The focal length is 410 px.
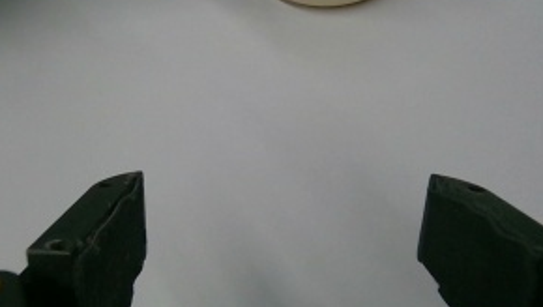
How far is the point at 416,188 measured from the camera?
0.192 metres

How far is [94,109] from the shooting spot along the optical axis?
0.244 m

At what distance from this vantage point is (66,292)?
2.48 inches

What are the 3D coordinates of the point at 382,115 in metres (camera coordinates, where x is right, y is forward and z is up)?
(0.059, 0.223, 0.020)

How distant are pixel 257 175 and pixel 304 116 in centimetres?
4.5

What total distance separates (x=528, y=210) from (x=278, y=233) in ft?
0.354

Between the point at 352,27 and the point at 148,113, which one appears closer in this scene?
the point at 148,113

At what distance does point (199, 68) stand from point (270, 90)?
0.170ft

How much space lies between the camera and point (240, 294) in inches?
6.53

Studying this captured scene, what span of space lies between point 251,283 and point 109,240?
0.104m

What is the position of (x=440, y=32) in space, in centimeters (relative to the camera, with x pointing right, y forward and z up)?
(10.5, 26.2, 7.5)

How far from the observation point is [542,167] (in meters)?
0.194

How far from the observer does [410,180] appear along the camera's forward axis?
19.5cm

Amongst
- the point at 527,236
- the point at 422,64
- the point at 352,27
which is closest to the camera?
the point at 527,236

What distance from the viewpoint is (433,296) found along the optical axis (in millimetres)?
161

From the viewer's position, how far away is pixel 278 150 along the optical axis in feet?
0.698

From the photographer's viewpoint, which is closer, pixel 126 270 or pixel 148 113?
pixel 126 270

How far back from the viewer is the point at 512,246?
0.238 feet

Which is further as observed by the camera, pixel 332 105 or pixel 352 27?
pixel 352 27

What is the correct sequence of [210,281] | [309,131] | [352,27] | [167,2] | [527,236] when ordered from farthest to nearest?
[167,2] → [352,27] → [309,131] → [210,281] → [527,236]

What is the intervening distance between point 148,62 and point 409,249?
196 mm

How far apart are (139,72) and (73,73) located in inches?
1.86

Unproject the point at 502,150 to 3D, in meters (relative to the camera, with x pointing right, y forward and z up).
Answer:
(0.110, 0.202, 0.001)
